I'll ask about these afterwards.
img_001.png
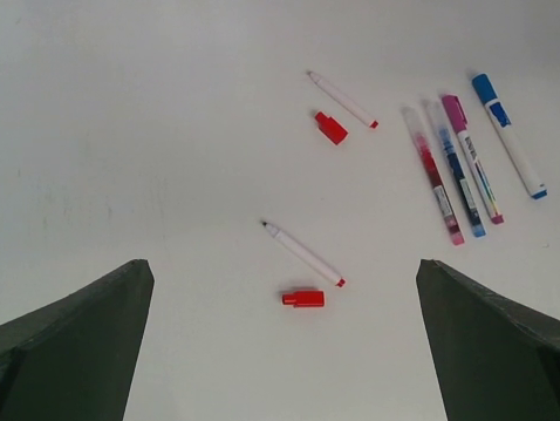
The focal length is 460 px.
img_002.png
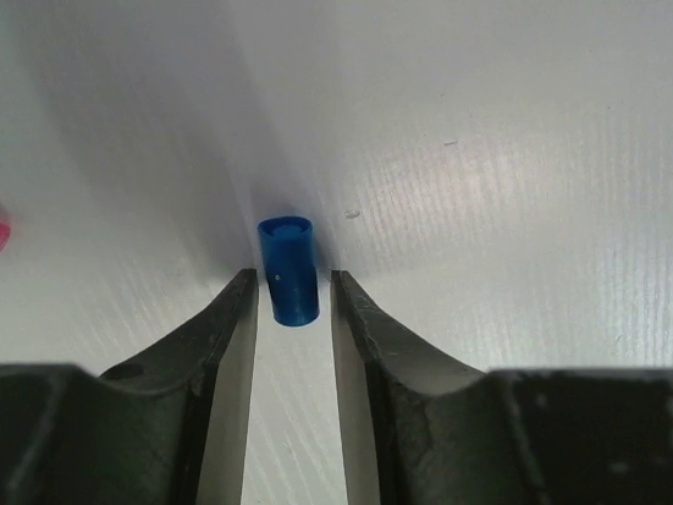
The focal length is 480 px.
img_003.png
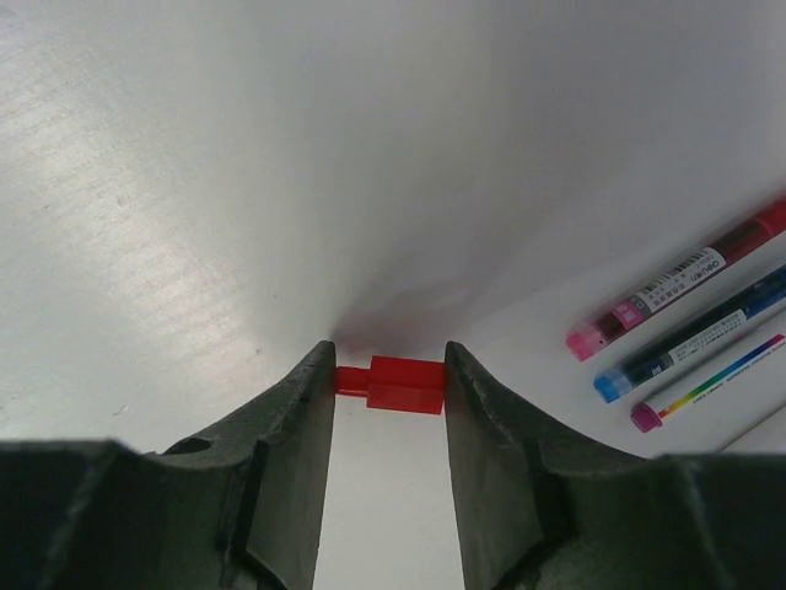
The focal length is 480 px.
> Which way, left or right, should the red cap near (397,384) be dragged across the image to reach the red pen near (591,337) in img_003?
right
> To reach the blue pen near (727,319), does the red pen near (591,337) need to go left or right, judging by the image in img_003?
right
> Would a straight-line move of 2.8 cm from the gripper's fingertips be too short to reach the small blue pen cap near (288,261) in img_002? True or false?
false
